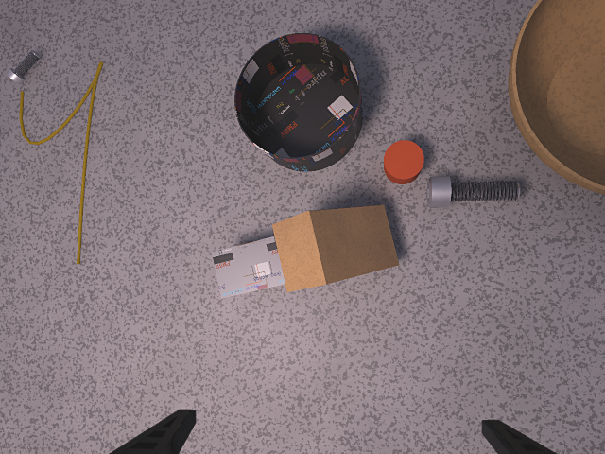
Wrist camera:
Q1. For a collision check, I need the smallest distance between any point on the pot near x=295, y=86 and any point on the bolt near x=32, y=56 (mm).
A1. 292

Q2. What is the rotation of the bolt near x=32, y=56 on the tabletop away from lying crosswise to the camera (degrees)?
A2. 43

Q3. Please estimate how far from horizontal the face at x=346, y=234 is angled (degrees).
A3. 55

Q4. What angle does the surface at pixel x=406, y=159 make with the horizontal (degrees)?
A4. 0

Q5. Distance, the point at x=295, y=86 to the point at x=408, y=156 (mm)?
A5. 151

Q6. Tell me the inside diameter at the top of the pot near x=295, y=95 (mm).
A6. 120

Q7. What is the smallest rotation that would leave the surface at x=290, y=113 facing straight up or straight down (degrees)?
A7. 0

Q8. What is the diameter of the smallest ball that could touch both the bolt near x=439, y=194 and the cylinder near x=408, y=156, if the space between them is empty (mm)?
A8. 10

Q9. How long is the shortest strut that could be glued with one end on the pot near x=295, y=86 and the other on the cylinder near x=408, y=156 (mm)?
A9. 36

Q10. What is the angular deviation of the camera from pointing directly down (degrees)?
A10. 12

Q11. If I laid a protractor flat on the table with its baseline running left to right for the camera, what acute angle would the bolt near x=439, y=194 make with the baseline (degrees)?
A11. 1

